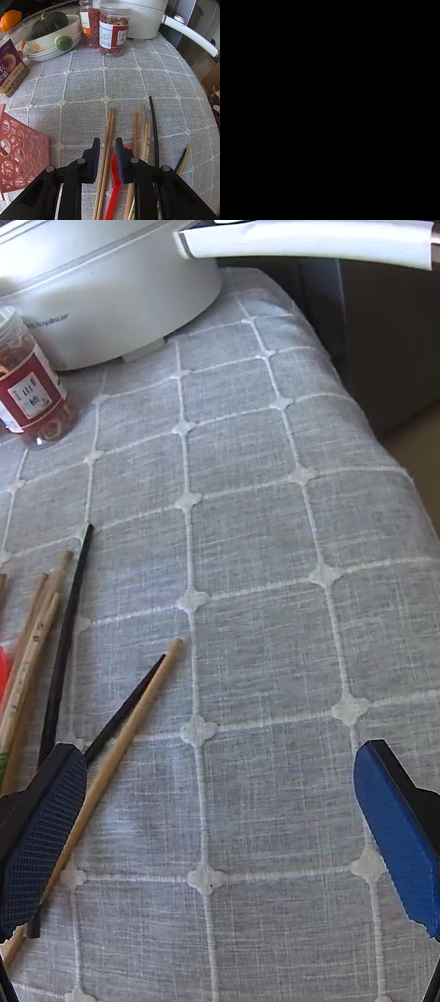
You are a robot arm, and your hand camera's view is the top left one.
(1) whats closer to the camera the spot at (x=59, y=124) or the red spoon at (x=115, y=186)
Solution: the red spoon at (x=115, y=186)
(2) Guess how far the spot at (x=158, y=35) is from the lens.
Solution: 29.0 centimetres
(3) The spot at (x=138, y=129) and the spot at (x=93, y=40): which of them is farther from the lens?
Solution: the spot at (x=93, y=40)
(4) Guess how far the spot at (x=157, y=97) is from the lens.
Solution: 17.5 centimetres
